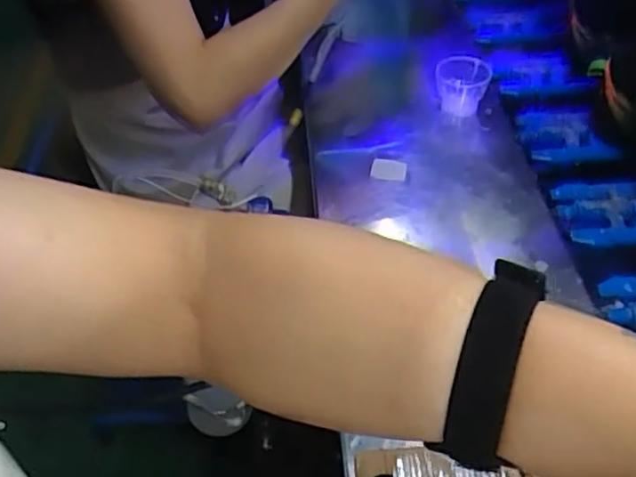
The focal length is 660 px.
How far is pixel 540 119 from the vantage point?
851 millimetres

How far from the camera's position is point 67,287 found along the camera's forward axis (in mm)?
252

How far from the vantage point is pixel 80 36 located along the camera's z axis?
0.767m

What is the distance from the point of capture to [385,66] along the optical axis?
91.8 centimetres

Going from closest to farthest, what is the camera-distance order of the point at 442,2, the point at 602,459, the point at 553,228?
1. the point at 602,459
2. the point at 553,228
3. the point at 442,2

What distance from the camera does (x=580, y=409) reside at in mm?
227

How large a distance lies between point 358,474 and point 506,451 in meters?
0.255

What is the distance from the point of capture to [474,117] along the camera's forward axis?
2.658 feet

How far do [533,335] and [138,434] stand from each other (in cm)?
49.7

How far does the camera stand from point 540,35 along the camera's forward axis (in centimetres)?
99.2

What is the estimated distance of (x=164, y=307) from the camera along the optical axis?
0.901 feet

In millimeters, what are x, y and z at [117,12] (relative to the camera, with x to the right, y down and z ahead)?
(-208, -235, 681)

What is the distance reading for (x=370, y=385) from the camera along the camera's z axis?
0.261 metres

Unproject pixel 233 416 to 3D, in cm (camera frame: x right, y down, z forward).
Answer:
(-8.0, 16.8, 61.9)

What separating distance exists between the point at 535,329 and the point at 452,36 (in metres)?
0.876

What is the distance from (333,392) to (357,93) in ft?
2.459

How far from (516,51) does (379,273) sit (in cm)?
85.7

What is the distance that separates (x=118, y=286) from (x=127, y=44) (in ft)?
1.624

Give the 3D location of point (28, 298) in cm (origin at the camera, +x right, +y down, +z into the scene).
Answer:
(-10.9, 2.3, 24.5)

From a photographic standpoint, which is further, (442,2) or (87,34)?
(442,2)

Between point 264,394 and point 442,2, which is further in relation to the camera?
point 442,2

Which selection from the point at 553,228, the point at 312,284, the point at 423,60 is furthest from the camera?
the point at 423,60
